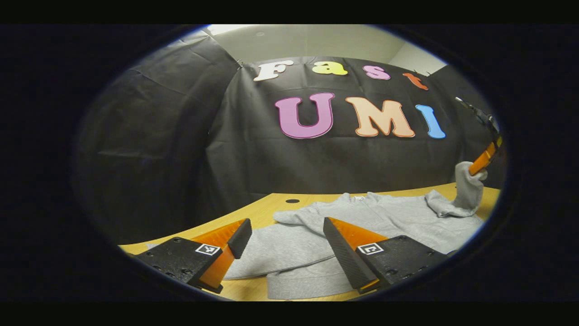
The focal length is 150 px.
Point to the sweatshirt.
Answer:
(384, 217)

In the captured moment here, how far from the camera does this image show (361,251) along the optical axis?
0.230 ft

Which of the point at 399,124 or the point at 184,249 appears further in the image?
the point at 399,124

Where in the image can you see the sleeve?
(465, 193)

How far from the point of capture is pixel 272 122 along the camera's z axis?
2.635ft

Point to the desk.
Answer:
[266, 211]

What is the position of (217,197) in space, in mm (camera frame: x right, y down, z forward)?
(-445, 213, 792)

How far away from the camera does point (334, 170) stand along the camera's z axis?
2.533ft

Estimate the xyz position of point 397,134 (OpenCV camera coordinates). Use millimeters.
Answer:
(613, -212, 637)

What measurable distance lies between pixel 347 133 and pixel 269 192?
1.907ft

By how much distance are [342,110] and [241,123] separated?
0.627m

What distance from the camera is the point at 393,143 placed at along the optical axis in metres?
0.649

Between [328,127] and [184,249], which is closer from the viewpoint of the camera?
[184,249]

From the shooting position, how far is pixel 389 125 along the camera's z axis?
0.660m

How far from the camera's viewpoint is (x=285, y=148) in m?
0.791

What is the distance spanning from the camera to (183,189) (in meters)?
0.571

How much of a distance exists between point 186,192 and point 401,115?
1.304 meters

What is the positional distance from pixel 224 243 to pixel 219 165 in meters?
0.796

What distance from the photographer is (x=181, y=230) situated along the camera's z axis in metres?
0.514
